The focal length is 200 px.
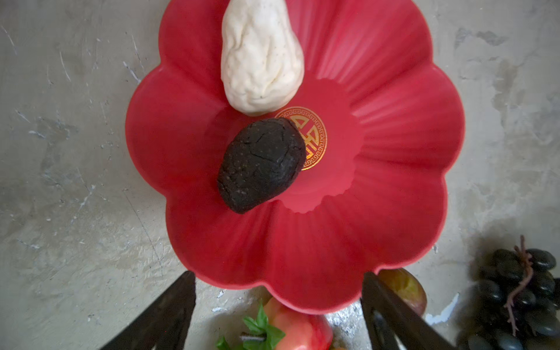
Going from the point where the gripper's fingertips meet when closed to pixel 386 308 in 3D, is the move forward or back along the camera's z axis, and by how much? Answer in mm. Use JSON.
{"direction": "back", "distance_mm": 20}

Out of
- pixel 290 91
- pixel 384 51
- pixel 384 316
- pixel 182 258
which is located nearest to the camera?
pixel 384 316

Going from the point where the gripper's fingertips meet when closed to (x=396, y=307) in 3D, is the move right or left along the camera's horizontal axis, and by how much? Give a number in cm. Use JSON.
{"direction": "right", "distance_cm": 4.3}

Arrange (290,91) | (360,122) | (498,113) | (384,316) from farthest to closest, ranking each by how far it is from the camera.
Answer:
(498,113) → (360,122) → (290,91) → (384,316)

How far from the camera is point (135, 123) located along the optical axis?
128mm

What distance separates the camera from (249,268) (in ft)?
0.456

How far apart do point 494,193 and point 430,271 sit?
0.113m

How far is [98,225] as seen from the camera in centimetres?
17.3

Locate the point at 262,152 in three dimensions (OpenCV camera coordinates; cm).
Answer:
(-1.1, -1.3, 13.4)

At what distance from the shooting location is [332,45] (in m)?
0.184

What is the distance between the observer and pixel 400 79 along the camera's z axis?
169 mm

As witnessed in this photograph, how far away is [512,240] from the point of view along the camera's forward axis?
0.221m

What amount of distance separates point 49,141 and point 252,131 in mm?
185

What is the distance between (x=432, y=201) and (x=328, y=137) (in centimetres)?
10.0

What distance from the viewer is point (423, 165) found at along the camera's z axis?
0.165 m

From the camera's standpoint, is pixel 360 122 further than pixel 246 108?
Yes

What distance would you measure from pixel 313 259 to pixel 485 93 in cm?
26.7

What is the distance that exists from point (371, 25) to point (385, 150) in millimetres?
101

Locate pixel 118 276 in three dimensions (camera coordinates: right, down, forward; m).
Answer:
(-0.142, 0.086, 0.173)

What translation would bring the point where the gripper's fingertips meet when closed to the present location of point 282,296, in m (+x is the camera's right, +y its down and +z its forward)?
(0.003, 0.029, 0.041)

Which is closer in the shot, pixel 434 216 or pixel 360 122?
pixel 434 216

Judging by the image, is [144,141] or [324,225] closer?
[144,141]

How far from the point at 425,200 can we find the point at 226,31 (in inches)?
7.34

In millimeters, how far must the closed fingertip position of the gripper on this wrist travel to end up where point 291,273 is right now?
57

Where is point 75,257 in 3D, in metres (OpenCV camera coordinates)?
(-0.177, 0.069, 0.170)

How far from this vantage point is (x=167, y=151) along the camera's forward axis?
14.0 cm

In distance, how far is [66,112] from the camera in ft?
0.572
